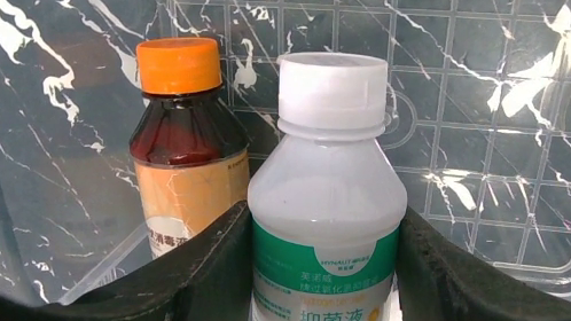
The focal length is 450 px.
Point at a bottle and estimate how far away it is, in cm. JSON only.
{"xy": [328, 200], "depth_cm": 11.4}
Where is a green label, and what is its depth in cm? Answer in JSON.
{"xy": [305, 268], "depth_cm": 11.7}
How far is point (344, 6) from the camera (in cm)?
17.3
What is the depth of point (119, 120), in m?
0.205
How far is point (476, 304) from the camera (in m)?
0.067
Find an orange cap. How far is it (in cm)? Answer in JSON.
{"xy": [177, 65], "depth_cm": 15.4}
